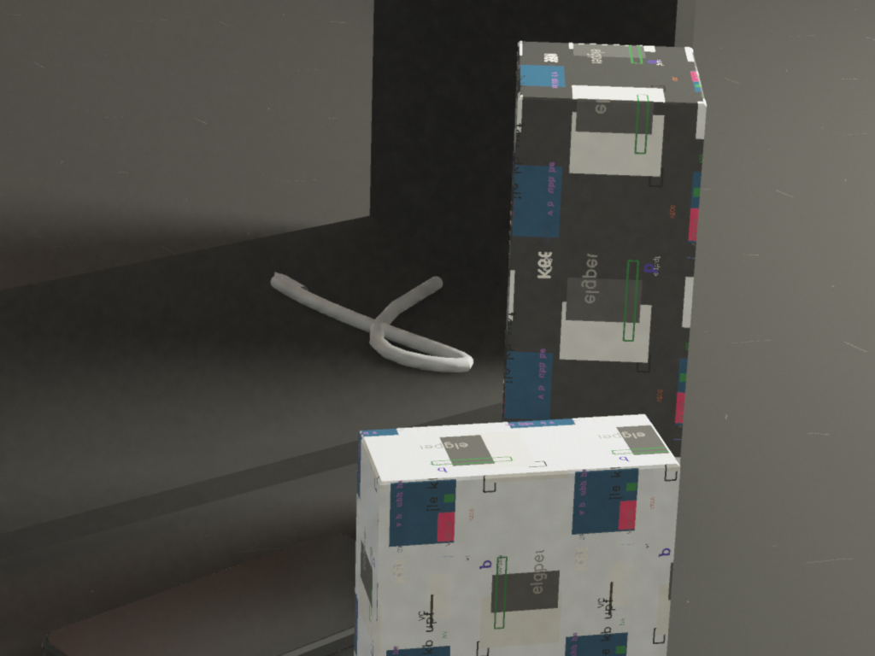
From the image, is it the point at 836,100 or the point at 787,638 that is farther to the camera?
the point at 836,100

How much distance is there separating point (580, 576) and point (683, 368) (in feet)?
0.779

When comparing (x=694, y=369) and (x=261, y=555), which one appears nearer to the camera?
(x=261, y=555)

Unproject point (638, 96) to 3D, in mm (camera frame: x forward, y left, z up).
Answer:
(888, -74, 85)

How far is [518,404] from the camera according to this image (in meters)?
0.930

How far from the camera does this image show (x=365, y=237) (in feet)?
4.229

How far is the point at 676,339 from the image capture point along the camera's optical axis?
3.010 feet

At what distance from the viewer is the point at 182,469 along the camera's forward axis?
1019mm

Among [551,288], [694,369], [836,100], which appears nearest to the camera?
[551,288]

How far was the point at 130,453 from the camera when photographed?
1031 mm

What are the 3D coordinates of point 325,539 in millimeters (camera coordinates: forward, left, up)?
(969, 45, -85)

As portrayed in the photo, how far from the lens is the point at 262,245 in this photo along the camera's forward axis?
4.178 ft

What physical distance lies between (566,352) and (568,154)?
0.260 ft

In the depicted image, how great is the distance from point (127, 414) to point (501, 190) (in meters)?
0.248

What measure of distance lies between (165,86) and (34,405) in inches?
21.12

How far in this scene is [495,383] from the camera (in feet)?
3.649

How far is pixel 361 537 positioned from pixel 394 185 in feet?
1.977

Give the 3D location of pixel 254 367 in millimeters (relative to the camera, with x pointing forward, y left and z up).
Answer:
(1122, 85, -18)

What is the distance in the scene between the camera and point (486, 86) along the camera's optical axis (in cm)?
120.8

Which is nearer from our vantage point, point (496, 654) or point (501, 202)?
point (496, 654)

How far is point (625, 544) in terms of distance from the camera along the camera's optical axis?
2.284 ft

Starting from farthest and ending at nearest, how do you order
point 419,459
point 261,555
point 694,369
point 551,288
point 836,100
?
point 836,100
point 694,369
point 261,555
point 551,288
point 419,459

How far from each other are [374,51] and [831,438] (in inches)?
13.71
